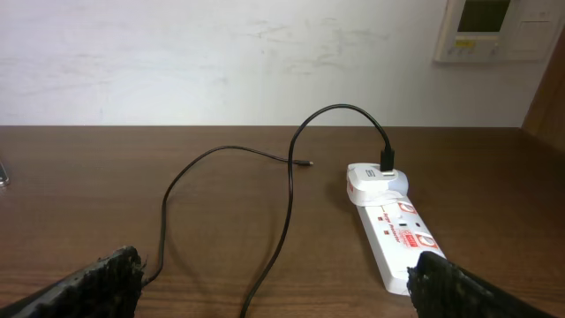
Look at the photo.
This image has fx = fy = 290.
Which one is deeper in the image, the white socket strip at (402, 238) or the white wall panel at (494, 26)? white wall panel
Compare the depth of the surface at (463, 297) and the surface at (328, 220); which is closer to the camera? surface at (463, 297)
1000 millimetres: is the surface at (161, 45) farther than that from the camera? no
Could you tell me how far apart the white socket strip at (402, 238) and the white wall panel at (494, 26) really are? (Unit: millimeters) 473
the depth at the surface at (450, 282)? (Unit: millimeters) 76
Give me the depth of the surface at (426, 130). (Unit: millimeters) 618
How far away from the viewer does the surface at (56, 40) sit? (Unit: millimeters) 536
Depth estimate for the surface at (515, 246), please. (Unit: millimeters) 330
